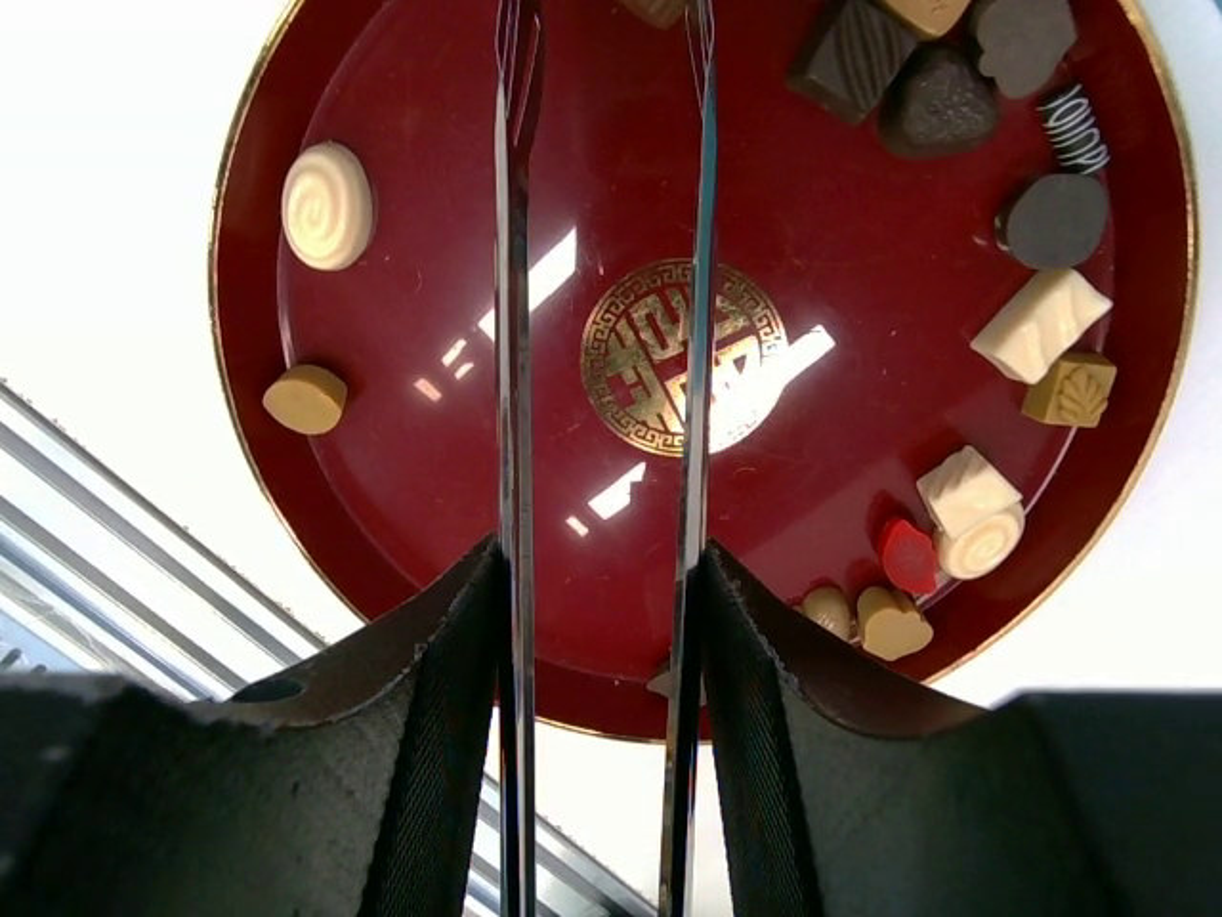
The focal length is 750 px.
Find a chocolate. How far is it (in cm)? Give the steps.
Position in the image: (940, 109)
Edges: (884, 103), (995, 103)
Apparent span = 995 − 884 = 111 px
Real span ≈ 2.9 cm
Depth = focal length × real span ÷ apparent span = 750 × 2.9 ÷ 111 = 19.6 cm
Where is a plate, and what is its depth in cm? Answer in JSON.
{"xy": [863, 266], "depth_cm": 23.9}
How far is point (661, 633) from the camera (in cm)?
30.3
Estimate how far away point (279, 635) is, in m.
0.316
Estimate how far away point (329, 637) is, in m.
0.316
